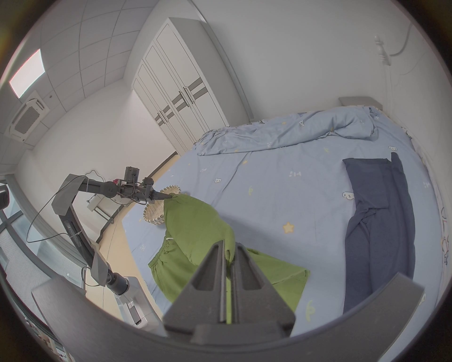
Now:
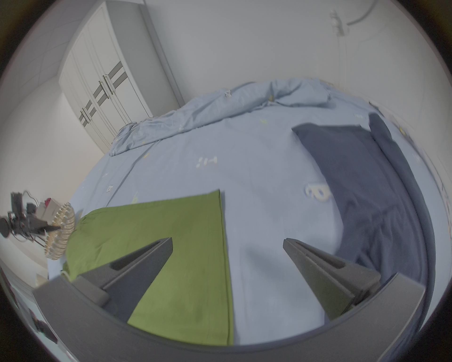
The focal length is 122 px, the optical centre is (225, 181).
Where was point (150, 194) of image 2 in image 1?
[262, 187]
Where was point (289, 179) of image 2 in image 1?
[336, 188]
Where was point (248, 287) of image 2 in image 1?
[317, 225]
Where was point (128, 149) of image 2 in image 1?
[219, 153]
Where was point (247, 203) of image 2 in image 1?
[317, 196]
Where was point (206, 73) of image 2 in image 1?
[272, 89]
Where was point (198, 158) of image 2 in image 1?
[289, 171]
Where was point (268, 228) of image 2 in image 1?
[325, 206]
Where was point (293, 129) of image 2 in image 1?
[343, 160]
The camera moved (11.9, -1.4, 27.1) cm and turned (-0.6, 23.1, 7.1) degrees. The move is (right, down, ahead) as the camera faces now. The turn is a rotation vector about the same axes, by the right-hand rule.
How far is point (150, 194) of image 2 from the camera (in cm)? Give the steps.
In image 1: (262, 187)
Lens distortion: too large to triangulate
Depth ≈ 24.8 cm
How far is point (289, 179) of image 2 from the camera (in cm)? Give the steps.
In image 1: (336, 188)
Lens distortion: too large to triangulate
Depth ≈ 18.1 cm
